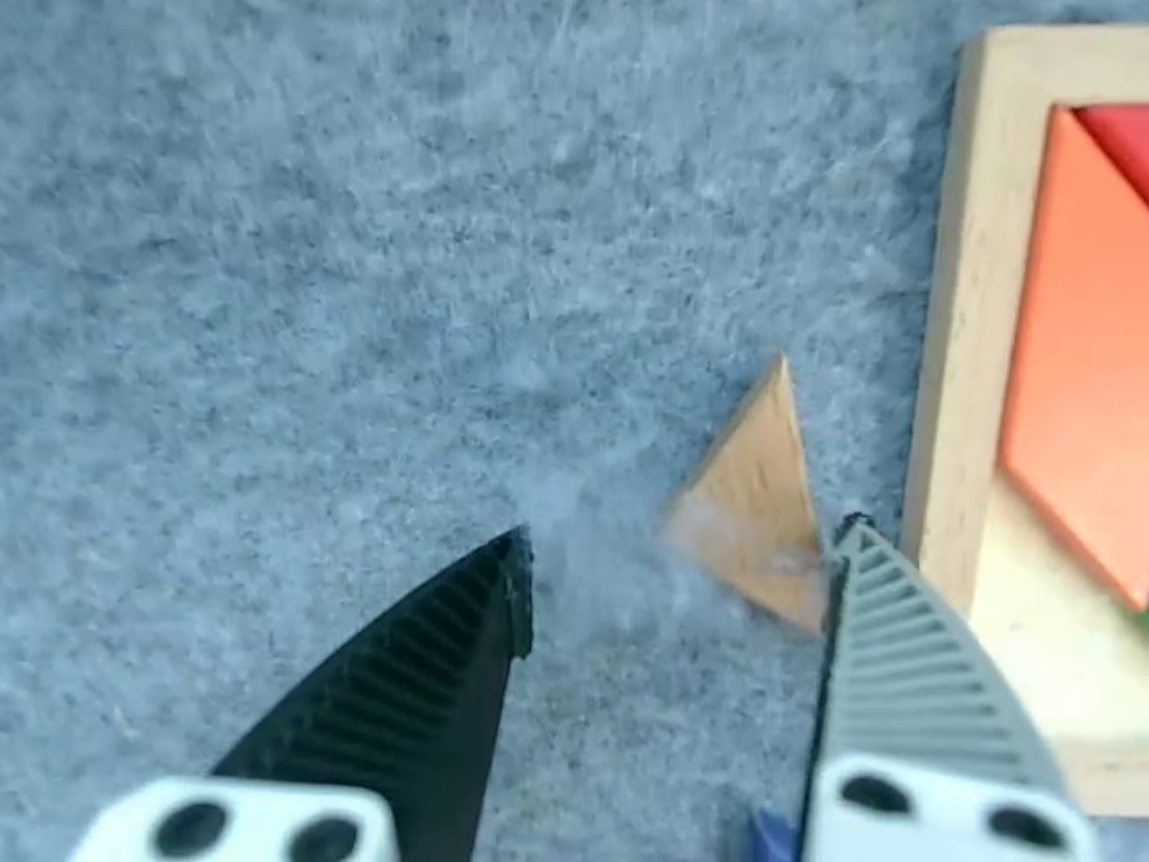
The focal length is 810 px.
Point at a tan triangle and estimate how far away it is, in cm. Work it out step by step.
Pixel: (754, 505)
Edges: (667, 518), (810, 492)
Size in the image = √((810 − 667)² + (518 − 492)²) = 145 px
True size ≈ 2.2 cm
Distance from the camera = focal length × true size / size in the image = 810 × 2.2 / 145 = 12.3 cm
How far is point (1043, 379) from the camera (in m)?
0.114
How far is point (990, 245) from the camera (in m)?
0.110
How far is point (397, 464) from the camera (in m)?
0.130
